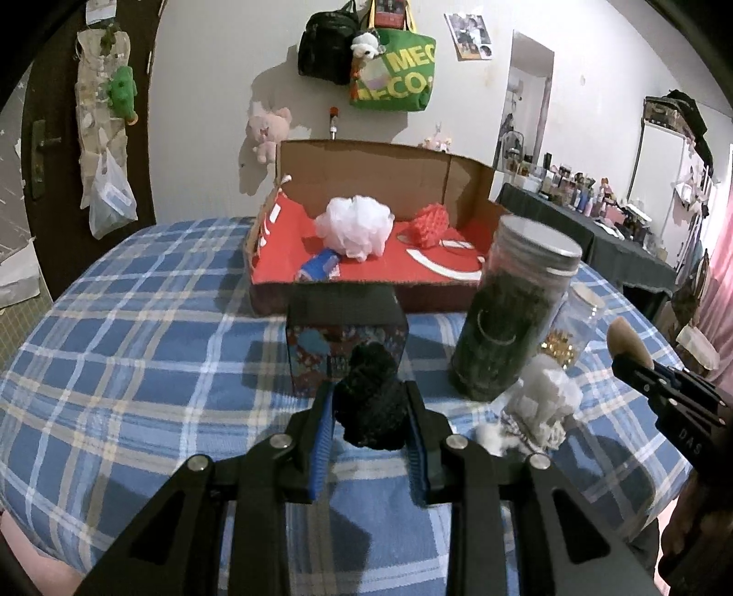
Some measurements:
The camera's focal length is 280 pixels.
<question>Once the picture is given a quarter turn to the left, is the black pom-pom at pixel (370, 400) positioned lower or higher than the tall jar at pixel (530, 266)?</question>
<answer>lower</answer>
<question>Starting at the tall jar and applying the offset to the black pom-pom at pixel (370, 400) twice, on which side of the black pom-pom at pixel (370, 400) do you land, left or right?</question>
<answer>left</answer>
